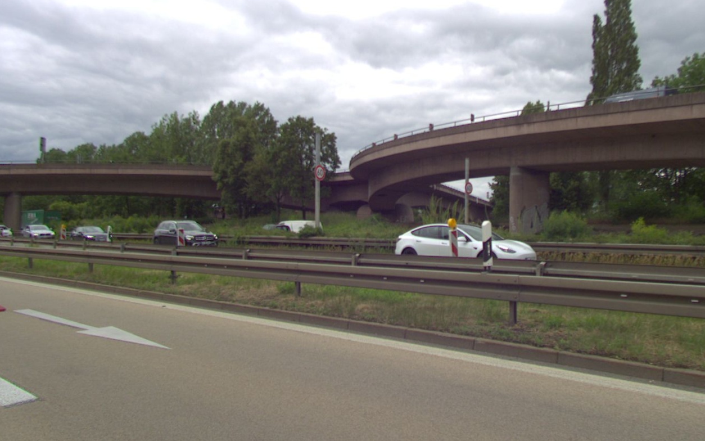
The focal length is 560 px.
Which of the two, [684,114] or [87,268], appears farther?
[684,114]

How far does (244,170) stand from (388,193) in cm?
1665

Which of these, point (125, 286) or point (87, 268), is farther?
point (87, 268)

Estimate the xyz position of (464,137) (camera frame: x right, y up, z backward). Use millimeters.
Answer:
(7759, 5550, -38415)

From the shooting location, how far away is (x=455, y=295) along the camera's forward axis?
7.48 m

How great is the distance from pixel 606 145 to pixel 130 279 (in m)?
27.9

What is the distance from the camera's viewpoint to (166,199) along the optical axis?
77.4m

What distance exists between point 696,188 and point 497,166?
1732cm

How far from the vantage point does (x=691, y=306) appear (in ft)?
17.7

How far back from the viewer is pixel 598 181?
47659 millimetres

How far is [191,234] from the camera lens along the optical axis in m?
26.1

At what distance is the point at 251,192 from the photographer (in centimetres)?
6262

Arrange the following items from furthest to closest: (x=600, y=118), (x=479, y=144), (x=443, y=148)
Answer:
1. (x=443, y=148)
2. (x=479, y=144)
3. (x=600, y=118)

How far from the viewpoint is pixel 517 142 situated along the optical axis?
120 feet

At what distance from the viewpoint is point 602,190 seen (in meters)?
48.1

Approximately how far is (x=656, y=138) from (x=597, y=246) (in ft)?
54.0

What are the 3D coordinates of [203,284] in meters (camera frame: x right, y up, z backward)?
(-3.03, -1.27, -11.55)

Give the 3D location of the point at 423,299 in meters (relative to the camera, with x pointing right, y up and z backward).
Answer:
(1.11, -1.20, -8.74)

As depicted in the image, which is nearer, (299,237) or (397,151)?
(299,237)

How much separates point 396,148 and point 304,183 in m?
12.8

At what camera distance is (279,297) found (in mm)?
9720

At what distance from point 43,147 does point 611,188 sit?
63341 millimetres

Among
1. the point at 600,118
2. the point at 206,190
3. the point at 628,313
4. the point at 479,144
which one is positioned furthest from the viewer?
the point at 206,190
